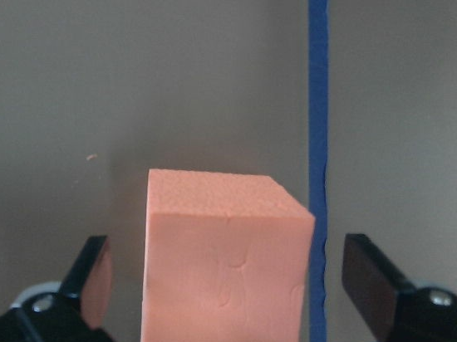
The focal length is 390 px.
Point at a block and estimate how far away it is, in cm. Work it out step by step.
Location: (228, 236)
Endpoints: (145, 260), (307, 267)
Span in the image = √((307 - 145)² + (267 - 260)²) = 162 px
True span ≈ 5.7 cm
Distance = focal length · true span / span in the image = 390 · 5.7 / 162 = 13.7 cm
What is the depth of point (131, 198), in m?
0.191
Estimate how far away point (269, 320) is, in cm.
14.0
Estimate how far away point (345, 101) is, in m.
0.194
